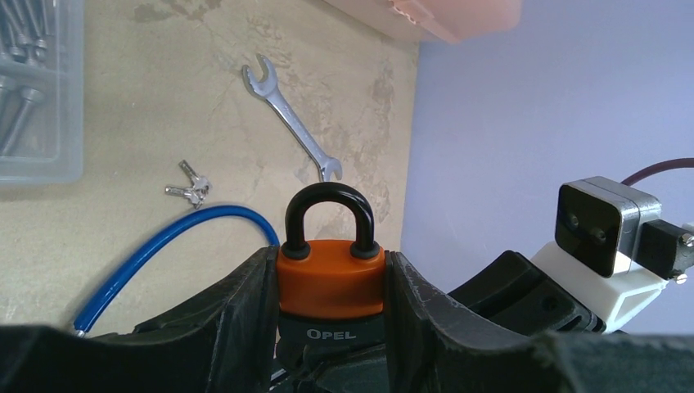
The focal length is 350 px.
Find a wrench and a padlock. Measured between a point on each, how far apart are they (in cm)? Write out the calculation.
Wrench: at (263, 88), depth ≈ 39.2 cm
Padlock: at (331, 270), depth ≈ 12.4 cm
Gap across the image ≈ 17.5 cm
Depth gap = 39.2 - 12.4 = 26.8 cm
Total distance = √(gap across the image² + depth gap²) = √(17.5² + 26.8²) = 32.0 cm
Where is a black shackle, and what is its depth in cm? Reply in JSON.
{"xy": [326, 191], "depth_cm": 11.8}
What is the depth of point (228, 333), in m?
0.077
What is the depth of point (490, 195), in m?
0.731
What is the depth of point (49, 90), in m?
0.206
